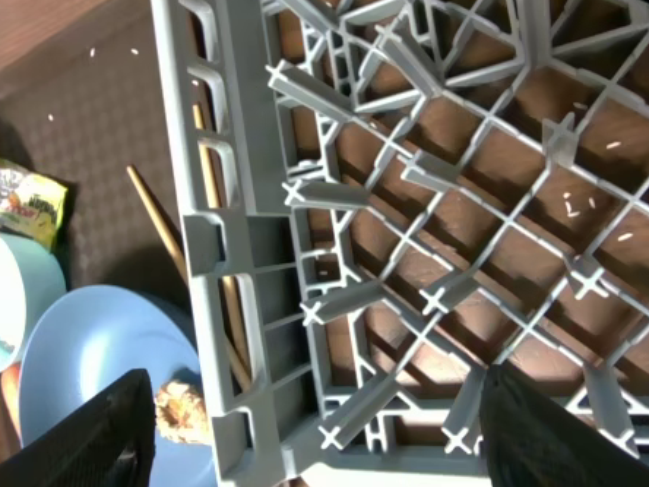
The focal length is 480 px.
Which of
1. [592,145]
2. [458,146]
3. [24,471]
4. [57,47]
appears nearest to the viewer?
[24,471]

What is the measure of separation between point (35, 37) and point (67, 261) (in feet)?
0.67

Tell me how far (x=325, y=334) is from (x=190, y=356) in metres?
0.11

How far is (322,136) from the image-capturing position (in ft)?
0.92

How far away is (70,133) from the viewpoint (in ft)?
1.30

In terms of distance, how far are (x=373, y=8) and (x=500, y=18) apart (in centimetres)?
6.9

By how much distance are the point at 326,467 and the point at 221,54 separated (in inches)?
9.46

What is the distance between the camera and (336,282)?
28.1cm

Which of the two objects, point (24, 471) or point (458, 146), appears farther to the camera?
point (458, 146)

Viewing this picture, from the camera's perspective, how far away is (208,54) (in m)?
0.26

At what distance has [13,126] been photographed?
1.408 feet

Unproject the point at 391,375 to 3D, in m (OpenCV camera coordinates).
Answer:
(0.037, 0.073, 0.266)

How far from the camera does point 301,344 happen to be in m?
0.29

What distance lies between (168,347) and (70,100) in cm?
22.5

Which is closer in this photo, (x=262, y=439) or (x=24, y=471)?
(x=24, y=471)

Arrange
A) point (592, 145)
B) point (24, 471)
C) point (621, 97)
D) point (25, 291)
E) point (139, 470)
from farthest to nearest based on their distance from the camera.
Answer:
1. point (25, 291)
2. point (592, 145)
3. point (621, 97)
4. point (139, 470)
5. point (24, 471)

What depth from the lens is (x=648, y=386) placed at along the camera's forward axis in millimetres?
228

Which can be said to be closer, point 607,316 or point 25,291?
point 607,316

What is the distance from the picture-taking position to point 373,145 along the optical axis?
0.28 metres

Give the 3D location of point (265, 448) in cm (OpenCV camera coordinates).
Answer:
(-3.0, 10.3, 24.0)

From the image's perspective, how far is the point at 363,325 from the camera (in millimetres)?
288

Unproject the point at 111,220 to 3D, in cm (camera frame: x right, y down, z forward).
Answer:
(-17.0, -1.9, 37.6)

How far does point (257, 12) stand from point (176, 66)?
94 millimetres
